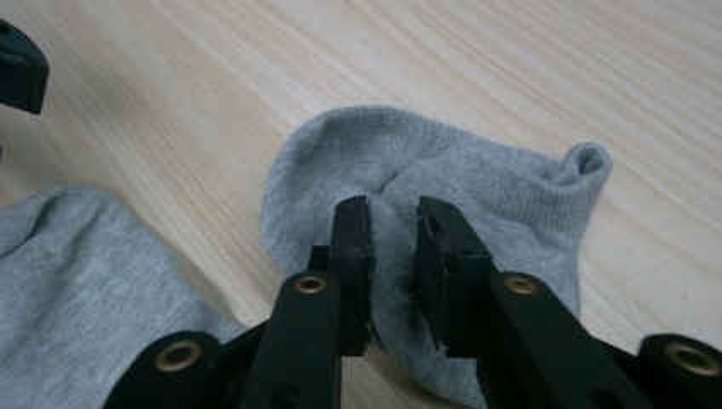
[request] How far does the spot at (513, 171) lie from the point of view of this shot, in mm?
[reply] 108 millimetres.
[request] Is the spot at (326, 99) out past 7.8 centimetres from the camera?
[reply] Yes.
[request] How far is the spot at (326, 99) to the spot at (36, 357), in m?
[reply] 0.117 metres.
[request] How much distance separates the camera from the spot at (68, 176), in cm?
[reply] 12.4 centimetres.
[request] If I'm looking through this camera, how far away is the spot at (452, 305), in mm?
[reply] 69 millimetres.
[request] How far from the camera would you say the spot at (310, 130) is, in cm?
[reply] 9.4 centimetres.
